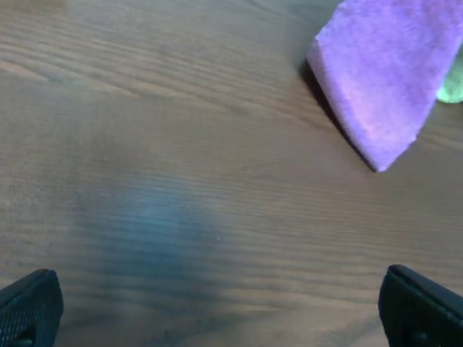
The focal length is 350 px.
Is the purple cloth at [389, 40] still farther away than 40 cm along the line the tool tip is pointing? no
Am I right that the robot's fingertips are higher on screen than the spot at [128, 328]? Yes.
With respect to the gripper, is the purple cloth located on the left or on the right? It's right for the purple cloth.
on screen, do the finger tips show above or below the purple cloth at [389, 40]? In the image, the finger tips are below the purple cloth at [389, 40].
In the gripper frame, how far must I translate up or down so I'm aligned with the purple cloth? 2.9 cm up in the wrist view.
